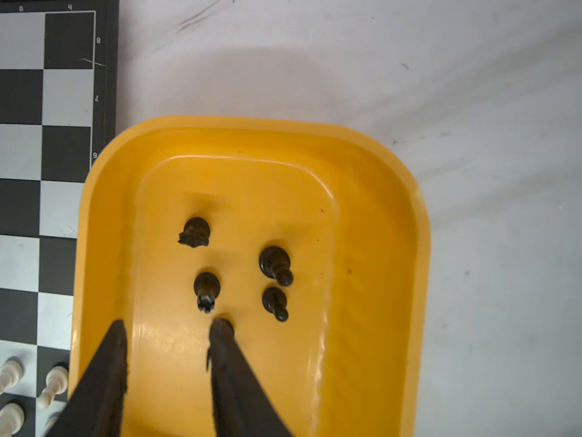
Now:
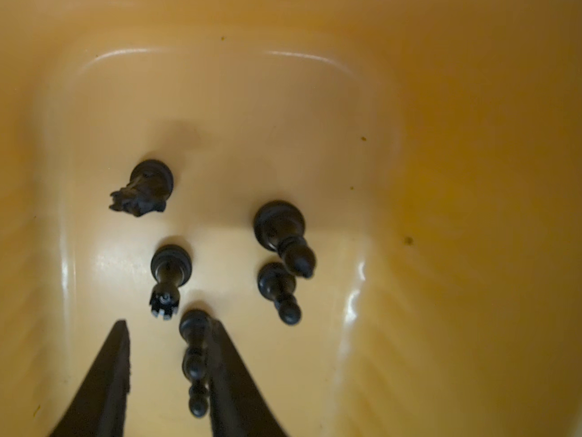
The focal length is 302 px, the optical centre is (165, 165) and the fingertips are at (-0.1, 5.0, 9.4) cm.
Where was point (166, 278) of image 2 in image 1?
[206, 289]
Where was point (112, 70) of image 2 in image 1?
[176, 165]
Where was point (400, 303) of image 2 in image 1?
[352, 315]
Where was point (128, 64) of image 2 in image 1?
[185, 163]
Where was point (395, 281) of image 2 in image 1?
[348, 300]
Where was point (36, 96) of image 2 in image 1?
[133, 178]
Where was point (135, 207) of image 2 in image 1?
[192, 242]
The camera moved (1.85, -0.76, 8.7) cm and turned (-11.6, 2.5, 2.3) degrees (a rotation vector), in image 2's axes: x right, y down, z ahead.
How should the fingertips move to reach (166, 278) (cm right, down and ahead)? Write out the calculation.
Same point in image 1: (206, 289)
Lens distortion: small, but non-square pixels can throw off triangulation
Depth: about 12.0 cm
Right of the camera: about 0.1 cm
Down from the camera: about 4.2 cm
From the fingertips = (right, down, depth) - fingertips = (0.1, 4.2, 12.0) - (-0.1, 5.0, 9.4) = (0.2, -0.8, 2.6) cm
Would the fingertips close on that exact spot? no
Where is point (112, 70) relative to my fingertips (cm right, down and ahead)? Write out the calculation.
Same point in image 1: (176, 165)
Lens distortion: small
Without the rotation = (176, 165) rotated by (11.6, -2.5, -2.3) degrees = (162, 103)
Parallax in x = 162 - 112 = 50 px
Pixels from centre = 162 - 165 = -3 px
Depth = (focal length * move right - pixels from centre * move ahead) / parallax = (302 * 1.85 - (-3) * 8.7) / 50 = (558.7 - (-26.1)) / 50 = 584.8 / 50 = 11.7 cm
Right of the camera: about -2.0 cm
Down from the camera: about -3.4 cm
From the fingertips = (right, down, depth) - fingertips = (-2.0, -3.4, 11.7) - (-0.1, 5.0, 9.4) = (-1.9, -8.4, 2.3) cm
Would the fingertips close on that exact spot? no
